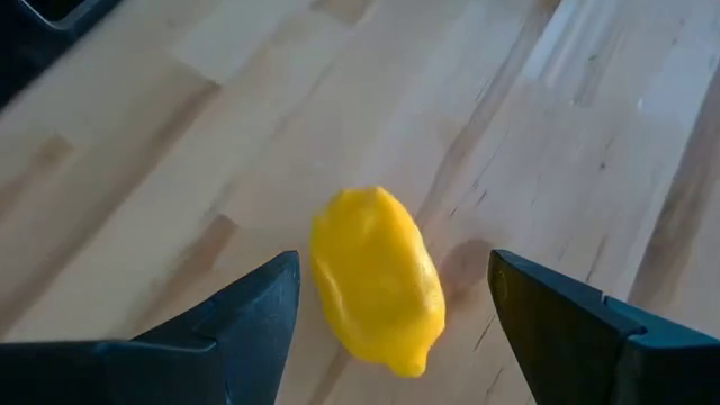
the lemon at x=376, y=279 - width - 4 cm
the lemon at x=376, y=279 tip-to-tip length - 7 cm
